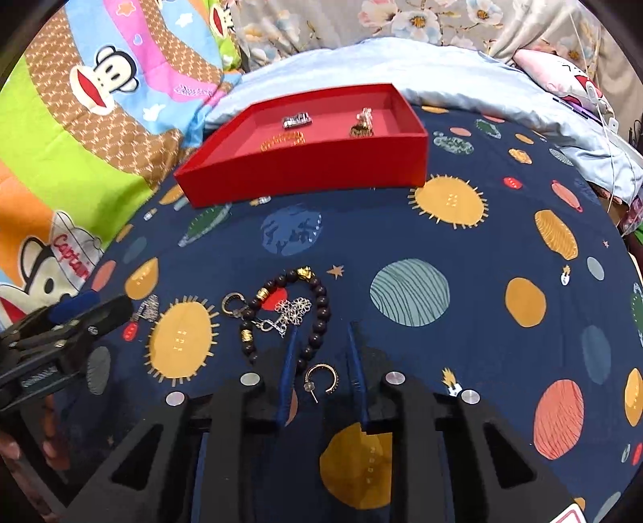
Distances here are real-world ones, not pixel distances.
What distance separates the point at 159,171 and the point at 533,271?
0.532m

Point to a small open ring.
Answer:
(232,303)

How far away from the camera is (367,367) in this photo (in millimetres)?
80

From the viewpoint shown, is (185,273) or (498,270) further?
(185,273)

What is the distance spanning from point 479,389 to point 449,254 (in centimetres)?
9.0

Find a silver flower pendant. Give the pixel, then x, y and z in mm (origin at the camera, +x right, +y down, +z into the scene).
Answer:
[295, 311], at (-17, 25, 150)

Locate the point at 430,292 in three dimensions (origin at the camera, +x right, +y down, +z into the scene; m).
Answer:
(0.065, 0.013, 0.140)

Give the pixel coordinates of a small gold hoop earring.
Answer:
(323, 380)

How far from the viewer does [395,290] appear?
0.146 m

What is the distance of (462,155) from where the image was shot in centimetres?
22.2

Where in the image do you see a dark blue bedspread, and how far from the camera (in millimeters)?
(462, 225), 164 millimeters

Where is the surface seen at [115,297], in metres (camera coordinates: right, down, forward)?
(-0.133, 0.017, 0.118)

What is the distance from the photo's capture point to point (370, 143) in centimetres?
16.9

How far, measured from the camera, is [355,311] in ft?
0.468

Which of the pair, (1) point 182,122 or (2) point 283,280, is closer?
(2) point 283,280

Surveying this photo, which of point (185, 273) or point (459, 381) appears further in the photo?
point (185, 273)

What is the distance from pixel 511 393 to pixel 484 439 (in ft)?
0.262

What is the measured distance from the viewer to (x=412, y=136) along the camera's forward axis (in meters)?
0.159

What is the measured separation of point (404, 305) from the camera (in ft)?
0.454

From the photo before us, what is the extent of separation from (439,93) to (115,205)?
554mm

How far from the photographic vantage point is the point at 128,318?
0.125m
